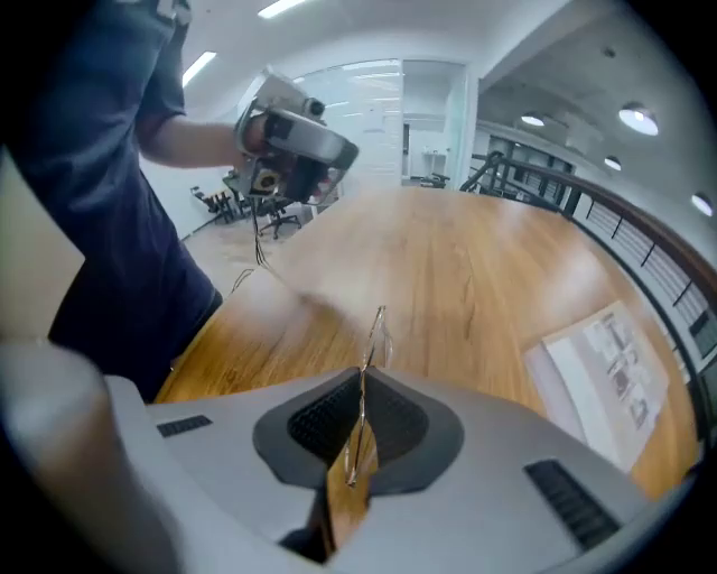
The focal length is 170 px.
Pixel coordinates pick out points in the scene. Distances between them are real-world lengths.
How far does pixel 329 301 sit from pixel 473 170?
129.47 inches

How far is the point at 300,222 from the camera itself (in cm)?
241.9

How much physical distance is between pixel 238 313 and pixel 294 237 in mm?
223

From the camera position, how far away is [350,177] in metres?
2.65

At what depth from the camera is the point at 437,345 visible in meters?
0.16

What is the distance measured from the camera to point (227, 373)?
5.89 inches

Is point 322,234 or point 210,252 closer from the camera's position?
point 322,234

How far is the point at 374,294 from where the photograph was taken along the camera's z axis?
222 millimetres

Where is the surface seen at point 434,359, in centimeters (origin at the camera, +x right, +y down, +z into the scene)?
(7.1, 7.3, 15.2)

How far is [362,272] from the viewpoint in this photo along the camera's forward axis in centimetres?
25.7

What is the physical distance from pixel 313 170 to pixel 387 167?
2884mm

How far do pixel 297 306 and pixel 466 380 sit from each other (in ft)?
0.69

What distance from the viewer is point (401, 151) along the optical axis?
7.041 ft

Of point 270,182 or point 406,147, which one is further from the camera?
point 406,147

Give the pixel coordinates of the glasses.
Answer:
[379, 331]

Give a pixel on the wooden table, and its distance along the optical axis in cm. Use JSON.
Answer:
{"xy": [471, 269], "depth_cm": 24.3}

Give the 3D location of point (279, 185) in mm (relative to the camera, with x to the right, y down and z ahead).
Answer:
(-105, -128, 186)

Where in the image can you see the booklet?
[611,376]

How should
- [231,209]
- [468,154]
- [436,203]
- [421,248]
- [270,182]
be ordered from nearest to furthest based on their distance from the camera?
1. [270,182]
2. [421,248]
3. [436,203]
4. [468,154]
5. [231,209]

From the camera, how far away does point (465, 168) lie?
2.00 metres
